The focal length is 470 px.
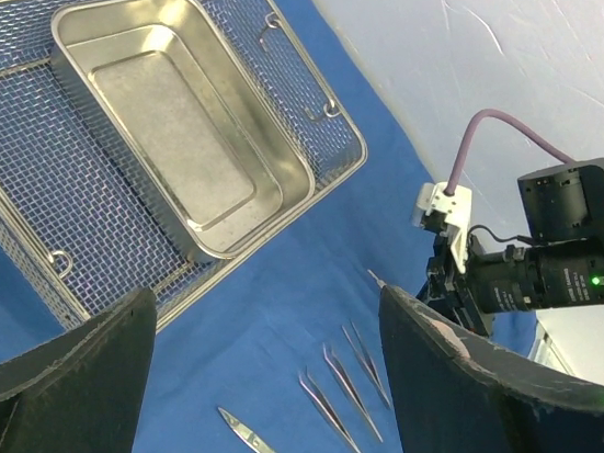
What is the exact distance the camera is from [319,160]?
1.722 ft

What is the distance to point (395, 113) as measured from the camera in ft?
2.34

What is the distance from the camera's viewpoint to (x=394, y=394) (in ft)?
0.43

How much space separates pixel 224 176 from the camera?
46.0cm

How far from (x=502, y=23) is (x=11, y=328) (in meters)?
0.60

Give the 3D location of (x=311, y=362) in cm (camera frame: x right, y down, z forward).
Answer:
(0.9, 13.2, 45.8)

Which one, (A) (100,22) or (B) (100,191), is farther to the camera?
(A) (100,22)

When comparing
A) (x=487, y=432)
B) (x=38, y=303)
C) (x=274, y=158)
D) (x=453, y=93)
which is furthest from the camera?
(x=453, y=93)

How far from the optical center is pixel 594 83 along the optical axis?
22.25 inches

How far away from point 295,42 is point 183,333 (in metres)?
0.32

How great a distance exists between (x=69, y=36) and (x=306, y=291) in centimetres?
31.6

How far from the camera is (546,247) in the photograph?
0.42 meters

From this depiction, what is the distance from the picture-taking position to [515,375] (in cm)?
8.1

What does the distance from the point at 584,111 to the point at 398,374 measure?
579 millimetres

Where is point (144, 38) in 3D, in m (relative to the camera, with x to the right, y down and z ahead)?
(-0.154, -0.183, 0.456)

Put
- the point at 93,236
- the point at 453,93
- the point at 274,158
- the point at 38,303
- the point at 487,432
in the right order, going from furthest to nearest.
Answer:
the point at 453,93 > the point at 274,158 > the point at 93,236 > the point at 38,303 > the point at 487,432

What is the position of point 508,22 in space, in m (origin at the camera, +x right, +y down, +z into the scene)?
(0.242, -0.241, 0.579)

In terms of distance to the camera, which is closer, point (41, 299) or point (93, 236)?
point (41, 299)

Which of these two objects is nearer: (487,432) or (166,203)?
(487,432)

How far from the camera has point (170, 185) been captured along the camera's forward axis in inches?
16.42

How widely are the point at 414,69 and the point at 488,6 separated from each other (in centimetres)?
11.7

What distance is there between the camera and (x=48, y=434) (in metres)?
0.07

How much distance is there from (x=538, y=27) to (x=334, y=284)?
379 millimetres
